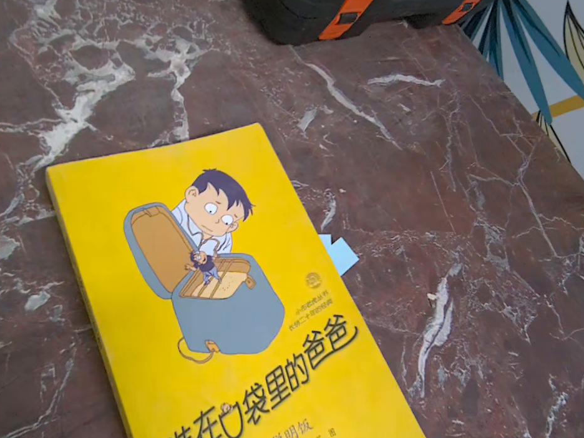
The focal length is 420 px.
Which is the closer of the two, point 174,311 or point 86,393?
point 86,393

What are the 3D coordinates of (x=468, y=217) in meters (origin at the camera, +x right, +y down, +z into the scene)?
(0.153, 0.001, 0.435)

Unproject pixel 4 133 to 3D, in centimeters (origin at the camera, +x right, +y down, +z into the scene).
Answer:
(-16.7, -4.8, 21.6)

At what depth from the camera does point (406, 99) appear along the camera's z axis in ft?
1.57

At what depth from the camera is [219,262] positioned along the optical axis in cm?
23.9

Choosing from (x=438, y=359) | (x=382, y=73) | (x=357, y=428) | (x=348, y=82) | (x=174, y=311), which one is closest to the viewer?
(x=174, y=311)

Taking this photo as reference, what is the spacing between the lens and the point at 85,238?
20.4cm

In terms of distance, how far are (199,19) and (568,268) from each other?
419 mm

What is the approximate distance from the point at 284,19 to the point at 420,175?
0.587ft

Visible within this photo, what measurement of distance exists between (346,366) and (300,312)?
0.121 ft

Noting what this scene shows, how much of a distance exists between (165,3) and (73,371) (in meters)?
0.29

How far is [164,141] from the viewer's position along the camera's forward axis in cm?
28.0

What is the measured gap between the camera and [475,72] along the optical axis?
598mm

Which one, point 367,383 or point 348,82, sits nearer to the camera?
point 367,383

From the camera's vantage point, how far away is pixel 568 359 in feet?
1.35

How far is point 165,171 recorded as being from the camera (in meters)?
0.25

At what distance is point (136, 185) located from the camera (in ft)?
0.76

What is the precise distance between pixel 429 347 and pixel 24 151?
0.30 m

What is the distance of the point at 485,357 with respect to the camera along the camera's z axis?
14.02 inches

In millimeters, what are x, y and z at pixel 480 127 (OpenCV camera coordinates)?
(195, -92, 532)

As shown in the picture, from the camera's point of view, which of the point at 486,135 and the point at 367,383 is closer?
the point at 367,383

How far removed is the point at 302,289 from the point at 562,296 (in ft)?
1.01

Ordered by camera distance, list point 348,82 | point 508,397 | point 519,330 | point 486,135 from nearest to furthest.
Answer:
point 508,397
point 519,330
point 348,82
point 486,135
